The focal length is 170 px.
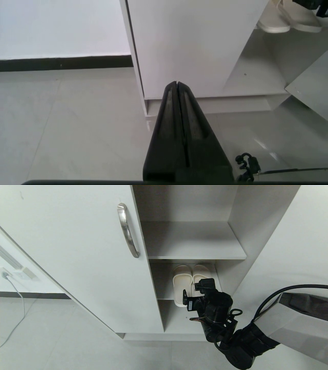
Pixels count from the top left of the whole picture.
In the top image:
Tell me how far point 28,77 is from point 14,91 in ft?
0.256

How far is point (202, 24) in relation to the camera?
32.6cm

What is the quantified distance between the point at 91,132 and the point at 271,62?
729 mm

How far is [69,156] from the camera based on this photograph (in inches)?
23.21

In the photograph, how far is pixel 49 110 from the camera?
68.0 cm

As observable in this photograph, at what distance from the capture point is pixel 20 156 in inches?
23.18

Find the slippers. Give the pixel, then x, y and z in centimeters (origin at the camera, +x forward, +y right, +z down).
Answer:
[287, 19], at (40.9, 31.4, -18.8)

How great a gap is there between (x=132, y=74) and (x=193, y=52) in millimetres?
440

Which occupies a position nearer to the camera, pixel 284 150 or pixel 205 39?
pixel 205 39

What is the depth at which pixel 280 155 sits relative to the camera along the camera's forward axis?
601mm

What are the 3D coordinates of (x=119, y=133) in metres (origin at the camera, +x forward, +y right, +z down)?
(0.636, -0.161, 0.146)

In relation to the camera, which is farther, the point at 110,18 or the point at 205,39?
the point at 110,18

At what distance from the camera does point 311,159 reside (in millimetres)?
598

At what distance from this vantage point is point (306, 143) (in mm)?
626

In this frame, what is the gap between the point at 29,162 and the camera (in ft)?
1.899

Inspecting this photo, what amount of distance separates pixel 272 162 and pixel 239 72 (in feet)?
1.128

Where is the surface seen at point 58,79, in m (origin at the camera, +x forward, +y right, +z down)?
(0.756, -0.472, -0.070)

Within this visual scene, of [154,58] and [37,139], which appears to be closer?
[154,58]
